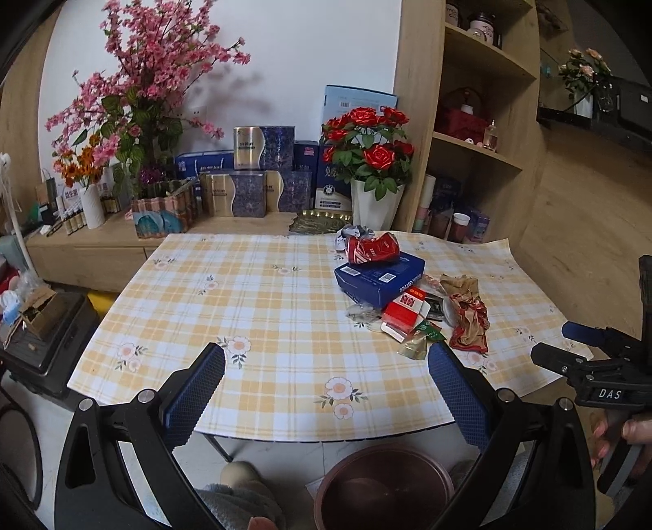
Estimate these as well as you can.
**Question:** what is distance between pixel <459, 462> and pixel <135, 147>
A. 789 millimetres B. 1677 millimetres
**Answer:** B.

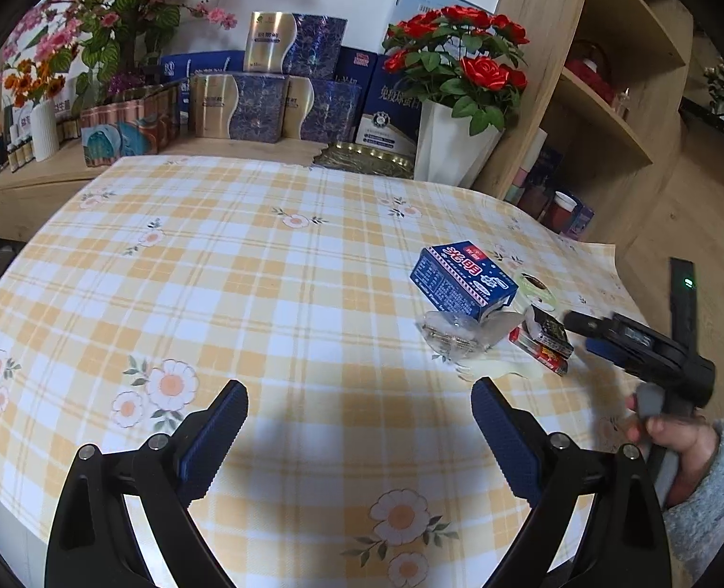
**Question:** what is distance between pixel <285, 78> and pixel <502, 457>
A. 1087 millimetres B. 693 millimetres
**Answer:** B.

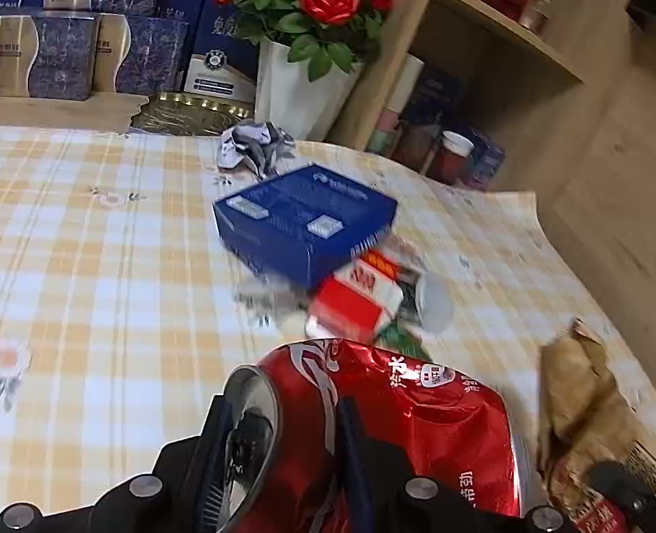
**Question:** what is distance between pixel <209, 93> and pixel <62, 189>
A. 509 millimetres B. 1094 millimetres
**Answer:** A.

